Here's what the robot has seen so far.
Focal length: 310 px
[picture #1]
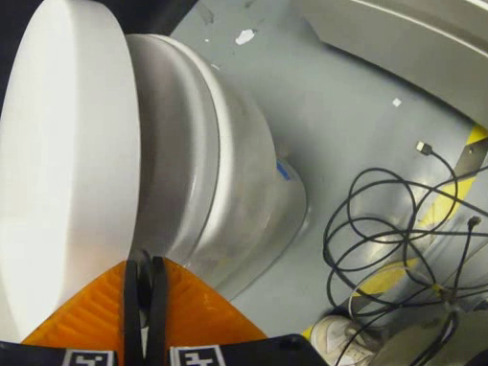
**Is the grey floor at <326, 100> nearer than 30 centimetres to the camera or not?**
no

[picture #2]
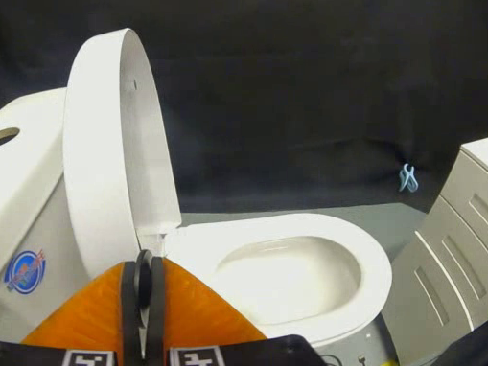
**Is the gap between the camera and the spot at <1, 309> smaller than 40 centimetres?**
yes

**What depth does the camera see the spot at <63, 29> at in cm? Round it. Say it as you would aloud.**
seventy-one centimetres

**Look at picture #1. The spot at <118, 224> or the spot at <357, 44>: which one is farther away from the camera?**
the spot at <357, 44>

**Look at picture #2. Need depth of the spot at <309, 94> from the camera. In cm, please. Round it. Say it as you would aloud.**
one hundred three centimetres

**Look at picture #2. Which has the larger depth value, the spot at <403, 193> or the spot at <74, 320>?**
the spot at <403, 193>

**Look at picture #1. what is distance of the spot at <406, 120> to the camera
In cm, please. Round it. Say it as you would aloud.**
fifty-four centimetres

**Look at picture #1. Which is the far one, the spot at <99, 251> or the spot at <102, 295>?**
the spot at <99, 251>

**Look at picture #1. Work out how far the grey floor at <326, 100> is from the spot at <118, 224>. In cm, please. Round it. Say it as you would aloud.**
fifty-seven centimetres

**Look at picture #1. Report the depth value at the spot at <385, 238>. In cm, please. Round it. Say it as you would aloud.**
fifty-four centimetres

